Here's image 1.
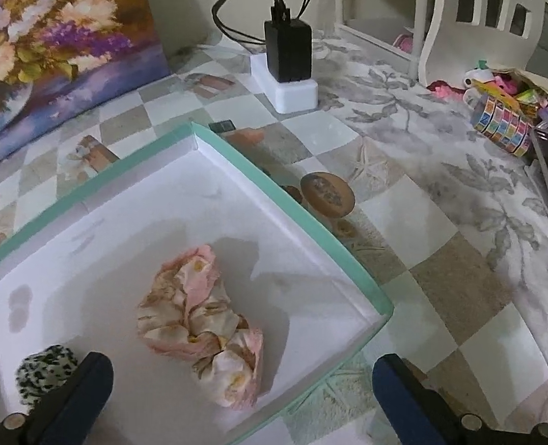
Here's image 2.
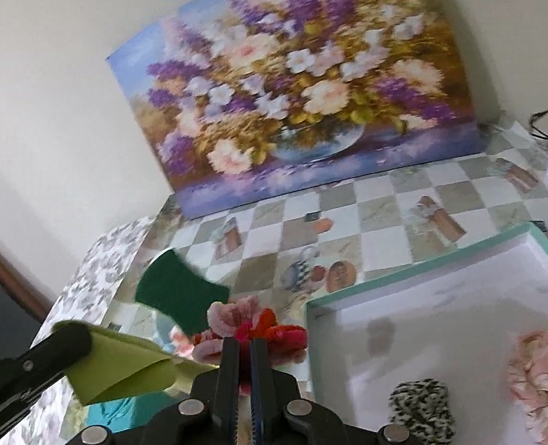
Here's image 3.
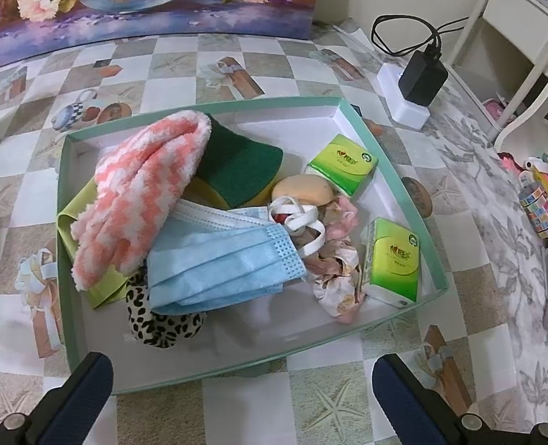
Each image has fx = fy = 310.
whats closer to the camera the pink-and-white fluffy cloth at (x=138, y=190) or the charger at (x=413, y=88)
pink-and-white fluffy cloth
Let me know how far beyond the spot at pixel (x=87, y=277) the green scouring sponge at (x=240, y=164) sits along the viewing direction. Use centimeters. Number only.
8.7
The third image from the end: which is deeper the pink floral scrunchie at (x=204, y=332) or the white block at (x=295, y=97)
white block
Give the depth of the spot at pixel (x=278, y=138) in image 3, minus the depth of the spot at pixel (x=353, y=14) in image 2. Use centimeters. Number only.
-8.4
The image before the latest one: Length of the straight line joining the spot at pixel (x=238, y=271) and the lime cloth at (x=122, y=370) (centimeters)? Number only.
32.7
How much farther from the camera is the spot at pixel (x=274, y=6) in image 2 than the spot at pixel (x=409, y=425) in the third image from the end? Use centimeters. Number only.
33.9
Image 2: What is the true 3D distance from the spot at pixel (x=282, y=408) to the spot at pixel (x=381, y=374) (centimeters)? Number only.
22.2
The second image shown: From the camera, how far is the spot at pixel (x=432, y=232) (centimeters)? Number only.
35.8
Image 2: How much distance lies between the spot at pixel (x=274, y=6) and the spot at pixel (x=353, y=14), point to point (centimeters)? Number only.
12.2
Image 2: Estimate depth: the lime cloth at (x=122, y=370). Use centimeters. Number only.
12.9
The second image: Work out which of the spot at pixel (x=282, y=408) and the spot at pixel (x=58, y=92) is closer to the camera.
spot at pixel (x=282, y=408)
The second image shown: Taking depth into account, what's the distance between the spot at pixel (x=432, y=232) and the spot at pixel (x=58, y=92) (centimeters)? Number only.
81.3
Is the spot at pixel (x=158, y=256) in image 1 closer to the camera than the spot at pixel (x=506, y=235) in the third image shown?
yes
